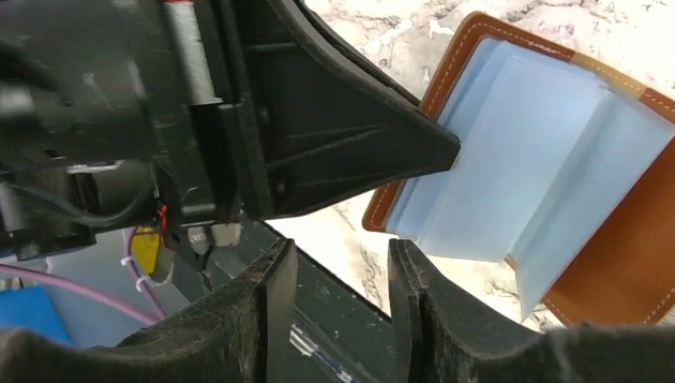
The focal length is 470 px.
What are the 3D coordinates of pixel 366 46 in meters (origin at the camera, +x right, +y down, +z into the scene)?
(0.018, -0.088, 0.281)

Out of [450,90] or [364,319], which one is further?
[364,319]

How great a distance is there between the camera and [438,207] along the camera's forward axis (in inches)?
7.72

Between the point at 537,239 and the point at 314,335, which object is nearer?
the point at 537,239

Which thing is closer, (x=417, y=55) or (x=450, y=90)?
(x=450, y=90)

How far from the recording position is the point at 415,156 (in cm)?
18.0

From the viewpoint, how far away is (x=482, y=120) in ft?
0.579

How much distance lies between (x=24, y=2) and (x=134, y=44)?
44mm

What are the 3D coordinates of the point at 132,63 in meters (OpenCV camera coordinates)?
(-0.057, -0.036, 0.132)

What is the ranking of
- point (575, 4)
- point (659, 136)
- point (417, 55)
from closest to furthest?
1. point (659, 136)
2. point (575, 4)
3. point (417, 55)

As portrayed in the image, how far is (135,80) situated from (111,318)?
511mm

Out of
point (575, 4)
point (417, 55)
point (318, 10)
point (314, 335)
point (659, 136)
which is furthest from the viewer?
point (314, 335)

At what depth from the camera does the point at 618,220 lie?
188 millimetres

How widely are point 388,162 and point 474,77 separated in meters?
0.045

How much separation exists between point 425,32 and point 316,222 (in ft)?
0.487

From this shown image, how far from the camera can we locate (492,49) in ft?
0.533

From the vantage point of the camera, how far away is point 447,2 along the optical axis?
0.797 ft

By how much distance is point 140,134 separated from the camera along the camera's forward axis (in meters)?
0.143

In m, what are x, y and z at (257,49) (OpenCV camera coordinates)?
(-0.024, -0.042, 0.140)

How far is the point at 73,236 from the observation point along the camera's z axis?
37.1cm

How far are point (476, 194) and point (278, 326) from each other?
4.55 inches

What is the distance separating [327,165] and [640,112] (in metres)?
0.122

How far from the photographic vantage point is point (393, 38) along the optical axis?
0.268 metres
